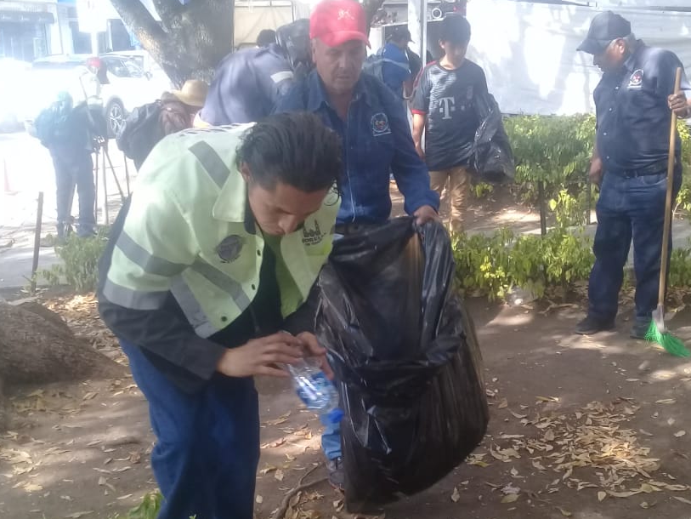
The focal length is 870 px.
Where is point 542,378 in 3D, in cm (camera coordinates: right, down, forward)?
(106, 64, 462)

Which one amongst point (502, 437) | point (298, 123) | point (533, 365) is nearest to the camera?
point (298, 123)

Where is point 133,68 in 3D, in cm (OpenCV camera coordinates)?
(-483, -433, 2043)

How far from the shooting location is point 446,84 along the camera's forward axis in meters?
6.54

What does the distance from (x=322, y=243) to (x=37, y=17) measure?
3375 cm

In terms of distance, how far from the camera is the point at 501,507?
337cm

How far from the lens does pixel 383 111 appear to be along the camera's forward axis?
3.59 metres

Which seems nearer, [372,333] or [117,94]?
[372,333]

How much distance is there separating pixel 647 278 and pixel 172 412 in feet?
11.3

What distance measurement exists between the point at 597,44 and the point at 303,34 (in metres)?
1.88

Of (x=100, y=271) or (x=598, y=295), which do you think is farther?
(x=598, y=295)

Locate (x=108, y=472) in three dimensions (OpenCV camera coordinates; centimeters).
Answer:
(-105, 94, 386)

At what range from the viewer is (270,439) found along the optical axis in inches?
162

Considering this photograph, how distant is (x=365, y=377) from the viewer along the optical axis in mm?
3010

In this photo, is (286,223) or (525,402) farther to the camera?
(525,402)

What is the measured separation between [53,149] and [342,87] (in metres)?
5.84

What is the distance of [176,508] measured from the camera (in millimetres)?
2540

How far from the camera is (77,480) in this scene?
379 centimetres

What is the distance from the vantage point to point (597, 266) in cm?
516

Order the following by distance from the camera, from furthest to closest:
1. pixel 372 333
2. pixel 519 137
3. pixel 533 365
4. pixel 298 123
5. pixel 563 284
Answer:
pixel 519 137, pixel 563 284, pixel 533 365, pixel 372 333, pixel 298 123

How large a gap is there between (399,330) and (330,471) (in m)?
0.74

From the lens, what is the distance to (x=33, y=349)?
4.71 m

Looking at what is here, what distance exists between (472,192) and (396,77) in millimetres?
3257
